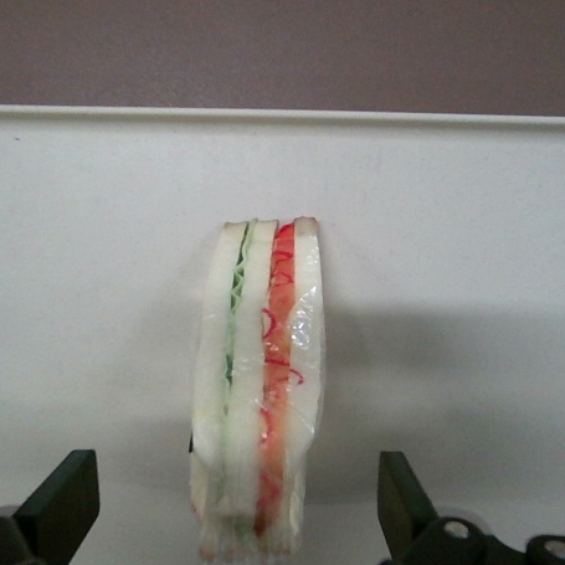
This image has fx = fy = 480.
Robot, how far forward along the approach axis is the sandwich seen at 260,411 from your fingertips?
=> 7 mm.
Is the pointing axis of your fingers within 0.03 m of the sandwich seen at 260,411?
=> Yes.
